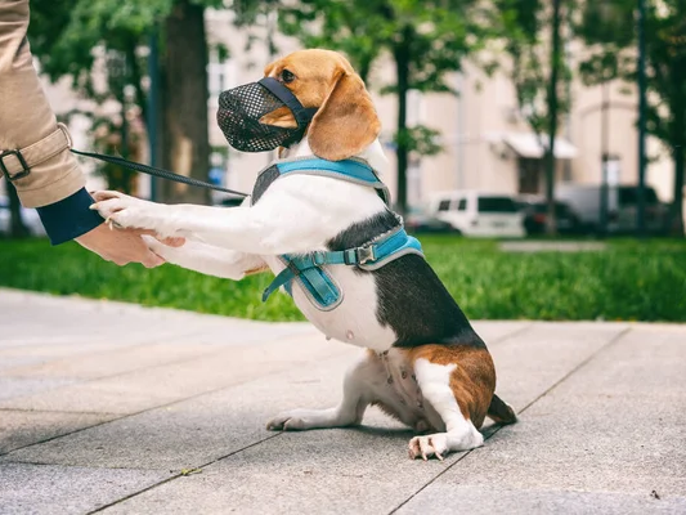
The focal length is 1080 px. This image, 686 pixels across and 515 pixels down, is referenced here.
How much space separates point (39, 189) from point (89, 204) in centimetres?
19

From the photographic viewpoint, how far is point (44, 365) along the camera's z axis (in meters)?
6.50

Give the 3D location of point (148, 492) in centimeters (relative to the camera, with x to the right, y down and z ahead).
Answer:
(-59, 72, 330)

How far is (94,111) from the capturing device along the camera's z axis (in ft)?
111

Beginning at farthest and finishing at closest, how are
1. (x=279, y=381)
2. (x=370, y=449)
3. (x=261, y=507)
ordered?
(x=279, y=381), (x=370, y=449), (x=261, y=507)

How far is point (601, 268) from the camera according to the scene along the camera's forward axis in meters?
11.5

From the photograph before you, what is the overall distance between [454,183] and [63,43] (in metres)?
31.1

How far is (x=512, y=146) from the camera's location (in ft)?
153

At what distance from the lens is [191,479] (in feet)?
11.4

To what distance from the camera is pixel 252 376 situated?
6018 mm

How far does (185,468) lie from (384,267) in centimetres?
101

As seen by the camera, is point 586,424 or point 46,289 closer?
point 586,424

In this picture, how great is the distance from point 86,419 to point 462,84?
43806 mm

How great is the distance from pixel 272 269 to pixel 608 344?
12.7 ft

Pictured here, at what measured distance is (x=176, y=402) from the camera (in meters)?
5.14

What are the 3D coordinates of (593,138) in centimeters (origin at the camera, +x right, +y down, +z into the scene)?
(1134, -538, 4898)

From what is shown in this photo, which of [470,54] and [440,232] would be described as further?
[440,232]

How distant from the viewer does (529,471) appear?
11.8ft

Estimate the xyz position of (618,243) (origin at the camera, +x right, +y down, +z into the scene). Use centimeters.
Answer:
(579, -28, 2282)

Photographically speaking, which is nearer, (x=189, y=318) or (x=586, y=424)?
(x=586, y=424)

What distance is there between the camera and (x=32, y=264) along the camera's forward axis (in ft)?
47.1

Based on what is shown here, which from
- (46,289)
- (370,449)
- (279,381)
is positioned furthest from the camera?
(46,289)

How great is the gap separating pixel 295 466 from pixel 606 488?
3.40 ft
